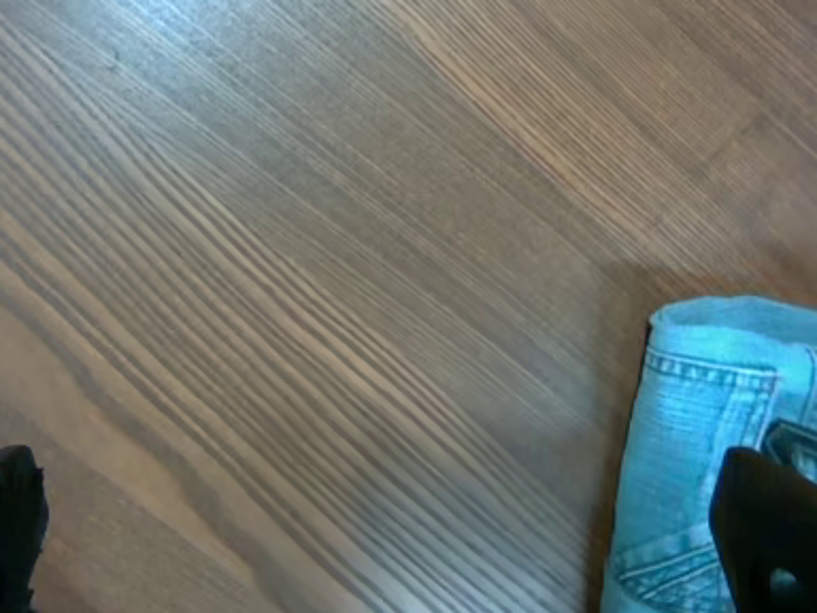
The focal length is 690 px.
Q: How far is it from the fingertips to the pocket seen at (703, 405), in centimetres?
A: 28.6 cm
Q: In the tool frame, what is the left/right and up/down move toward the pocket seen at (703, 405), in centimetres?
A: right 15.4 cm and down 14.6 cm
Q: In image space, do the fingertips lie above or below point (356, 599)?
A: above
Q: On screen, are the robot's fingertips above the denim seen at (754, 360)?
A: no
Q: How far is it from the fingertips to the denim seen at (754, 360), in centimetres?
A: 29.3 cm
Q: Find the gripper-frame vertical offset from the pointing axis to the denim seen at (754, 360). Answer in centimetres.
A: down 12.4 cm
